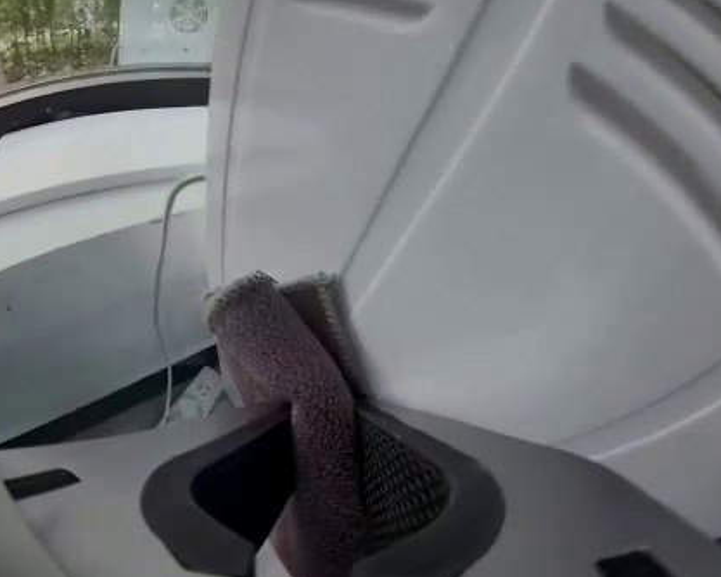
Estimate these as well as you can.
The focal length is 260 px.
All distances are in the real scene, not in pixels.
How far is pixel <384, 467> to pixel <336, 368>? About 1.6 in
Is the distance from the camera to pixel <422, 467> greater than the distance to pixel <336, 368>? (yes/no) No
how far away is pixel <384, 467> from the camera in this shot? About 3.3 in
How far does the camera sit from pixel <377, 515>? About 3.4 in
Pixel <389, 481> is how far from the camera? About 3.2 in
